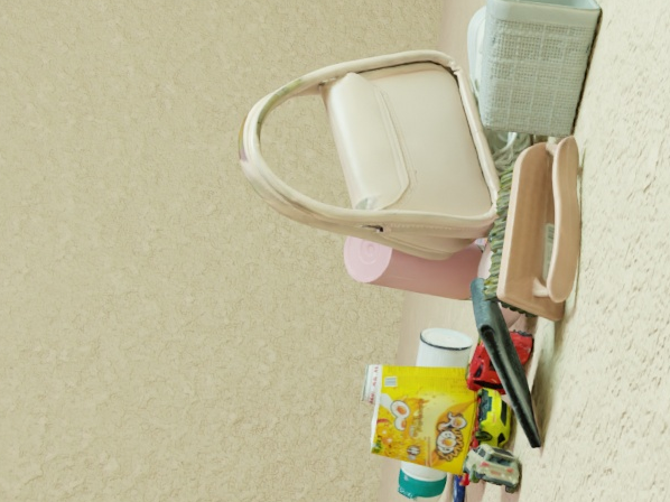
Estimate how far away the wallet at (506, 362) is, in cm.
83.6
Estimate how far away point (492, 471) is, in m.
0.902
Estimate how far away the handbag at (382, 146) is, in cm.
93.7
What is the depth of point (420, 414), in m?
1.042
